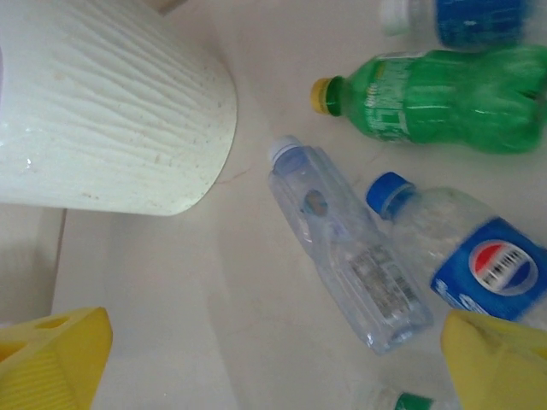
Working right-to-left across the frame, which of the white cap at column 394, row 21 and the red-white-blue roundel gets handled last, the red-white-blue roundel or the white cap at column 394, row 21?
the white cap
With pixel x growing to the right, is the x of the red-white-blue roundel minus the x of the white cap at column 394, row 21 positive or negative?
positive
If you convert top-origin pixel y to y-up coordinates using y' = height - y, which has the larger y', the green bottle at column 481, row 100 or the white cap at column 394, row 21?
the white cap
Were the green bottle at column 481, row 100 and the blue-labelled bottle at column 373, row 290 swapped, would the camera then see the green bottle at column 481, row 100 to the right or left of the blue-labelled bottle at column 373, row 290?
left
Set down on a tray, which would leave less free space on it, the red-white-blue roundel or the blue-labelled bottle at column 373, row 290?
the blue-labelled bottle
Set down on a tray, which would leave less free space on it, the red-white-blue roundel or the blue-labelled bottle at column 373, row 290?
the blue-labelled bottle
